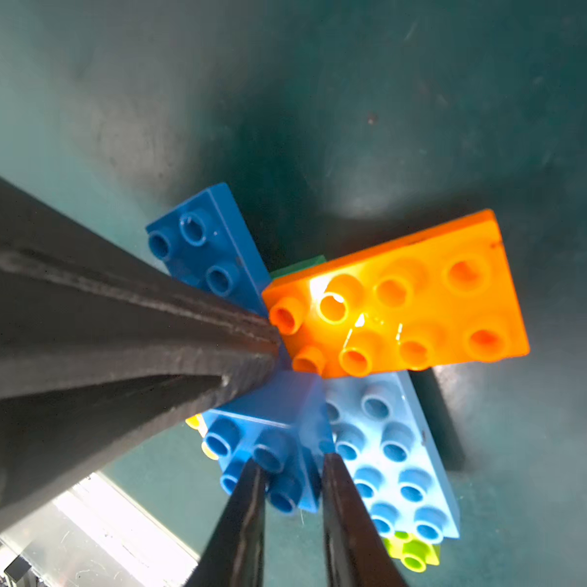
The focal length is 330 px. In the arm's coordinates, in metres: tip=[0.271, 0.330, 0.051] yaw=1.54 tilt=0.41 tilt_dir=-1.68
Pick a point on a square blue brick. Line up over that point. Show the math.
Square blue brick: pixel (384, 445)
Going straight down, the gripper lands at: (282, 478)
Gap right in the image ≈ 0.025 m
Gap up in the image ≈ 0.000 m
Image right, in the arm's axes = (cos(yaw), sin(yaw)) = (cos(1.54), sin(1.54)) = (0.031, 1.000)
Image up, in the arm's axes = (-sin(yaw), cos(yaw)) = (-1.000, 0.031)
Move = gap right × image right + gap up × image up = 0.025 × (0.031, 1.000) + 0.000 × (-1.000, 0.031) = (0.001, 0.025) m
New position = tip + move = (0.271, 0.330) + (0.001, 0.025) = (0.272, 0.355) m
Distance to move = √(0.001² + 0.025²) = 0.025 m
Lined up to begin with (within 0.02 m)? 0.025 ≥ 0.02, so no
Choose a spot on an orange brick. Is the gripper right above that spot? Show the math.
Orange brick: pixel (414, 302)
Going straight down, the gripper lands at: (282, 478)
Gap right in the image ≈ 0.027 m
Gap up in the image ≈ 0.048 m
Image right, in the arm's axes = (cos(yaw), sin(yaw)) = (cos(1.54), sin(1.54)) = (0.031, 1.000)
Image up, in the arm's axes = (-sin(yaw), cos(yaw)) = (-1.000, 0.031)
Move = gap right × image right + gap up × image up = 0.027 × (0.031, 1.000) + 0.048 × (-1.000, 0.031) = (-0.047, 0.028) m
New position = tip + move = (0.271, 0.330) + (-0.047, 0.028) = (0.224, 0.358) m
Distance to move = √((-0.047)² + 0.028²) = 0.055 m
Lined up (within 0.02 m)? 0.055 ≥ 0.02, so no
